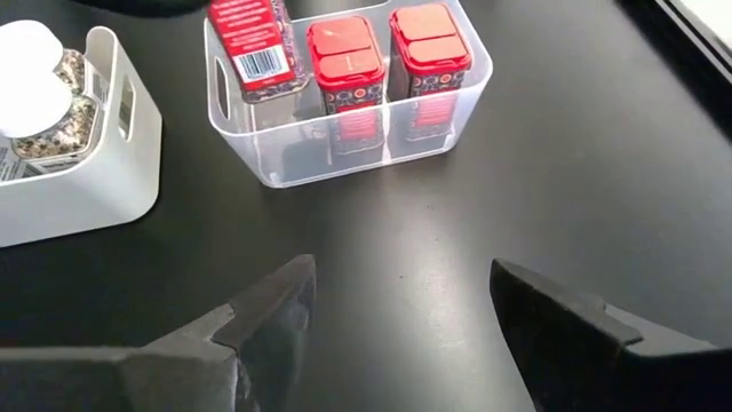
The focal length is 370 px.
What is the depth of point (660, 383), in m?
0.052
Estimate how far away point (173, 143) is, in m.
0.320
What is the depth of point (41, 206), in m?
0.239
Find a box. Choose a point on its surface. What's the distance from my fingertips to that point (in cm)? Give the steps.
Where the fingertips would meet: pixel (407, 271), depth: about 10.9 cm
Box: pixel (253, 47), depth: about 23.0 cm
Forward = object depth - fingertip depth = 23.0 - 10.9 = 12.1 cm
Right of the fingertips: about -8.3 cm
Down from the fingertips: about -11.7 cm
Straight-line distance = sqrt(forward^2 + right^2 + down^2) = sqrt(12.1^2 + (-8.3)^2 + (-11.7)^2) = 18.8 cm
